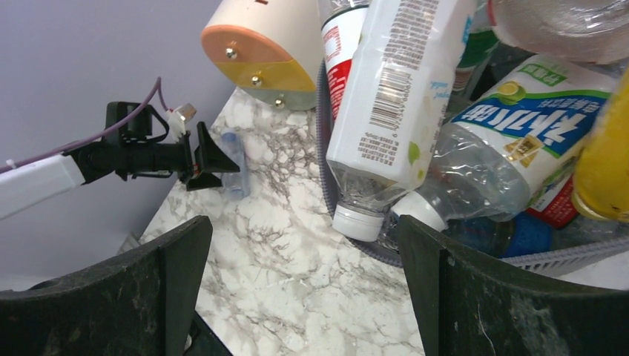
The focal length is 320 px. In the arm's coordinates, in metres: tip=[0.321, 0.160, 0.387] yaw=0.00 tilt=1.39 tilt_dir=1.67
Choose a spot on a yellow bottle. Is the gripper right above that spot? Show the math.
Yellow bottle: pixel (601, 173)
Spot straight below the gripper: (360, 256)
Gap right in the picture ~ 0.125 m
Gap up in the picture ~ 0.012 m
Picture right, in the arm's axes = (cos(yaw), sin(yaw)) = (cos(0.00), sin(0.00)) = (1.000, 0.000)
Picture up, in the arm's axes = (-sin(yaw), cos(yaw)) = (0.000, 1.000)
Move = gap right * picture right + gap up * picture up = 0.125 * (1.000, 0.000) + 0.012 * (0.000, 1.000) = (0.125, 0.012) m
Target = tip + move = (0.321, 0.160) + (0.125, 0.012) = (0.446, 0.172) m
Distance to move = sqrt(0.125**2 + 0.012**2) = 0.126 m
Lined up (within 0.02 m)? 0.126 >= 0.02, so no
